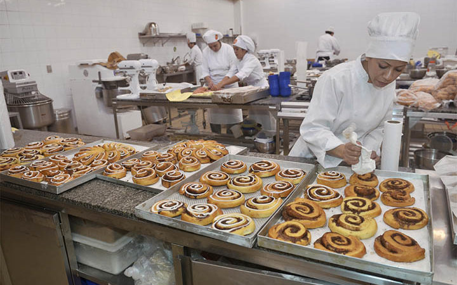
Operator: Guess how far the tray of cinnamon rolls seen at (x=228, y=197) is from the lens.
1. 1.47 metres
2. 0.76 metres
3. 0.40 metres
Robot: 1. 1.47 metres
Operator: Guess how far the glazed pastry seen at (x=353, y=225) is from the lens.
1. 1.26 metres
2. 2.50 metres
Robot: 1. 1.26 metres
Operator: Guess how far the plastic container seen at (x=107, y=252) is from the lens.
1. 1.71 metres
2. 2.56 metres
Robot: 1. 1.71 metres
Operator: Guess how far the piping bag seen at (x=365, y=155) is from the lens.
1. 1.52 metres
2. 0.89 metres
Robot: 1. 1.52 metres
Operator: Guess how far the surface at (x=398, y=63) is from the lens.
1. 4.78 metres
2. 2.76 metres
3. 1.59 metres
4. 0.92 metres
Robot: 3. 1.59 metres
Operator: Guess how far the surface at (x=442, y=206) is from the lens.
1. 1.00 metres
2. 1.41 metres
Robot: 2. 1.41 metres
Operator: Tell me the distance from the viewpoint to the surface at (x=106, y=173).
1. 1.73 metres
2. 2.91 metres
3. 1.03 metres
Robot: 1. 1.73 metres
